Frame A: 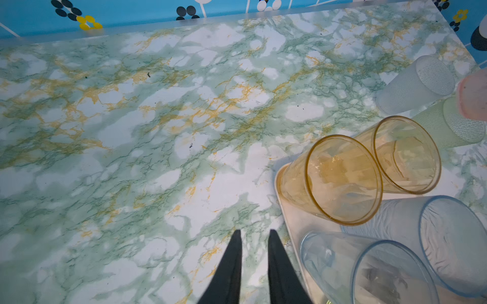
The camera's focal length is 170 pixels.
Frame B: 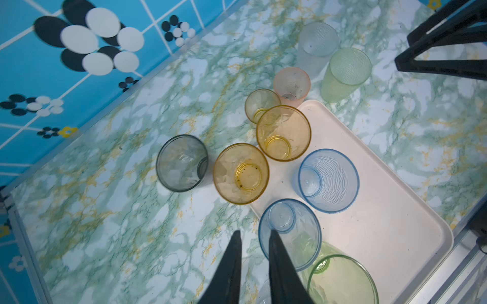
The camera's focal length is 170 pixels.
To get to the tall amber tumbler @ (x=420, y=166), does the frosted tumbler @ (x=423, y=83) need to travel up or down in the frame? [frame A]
down
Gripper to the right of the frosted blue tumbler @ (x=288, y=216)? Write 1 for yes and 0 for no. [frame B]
0
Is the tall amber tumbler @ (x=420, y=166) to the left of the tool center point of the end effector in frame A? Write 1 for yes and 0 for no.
0
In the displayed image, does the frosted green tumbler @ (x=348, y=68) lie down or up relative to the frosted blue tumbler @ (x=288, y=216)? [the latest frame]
up
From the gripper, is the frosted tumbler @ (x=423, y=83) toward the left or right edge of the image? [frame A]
right
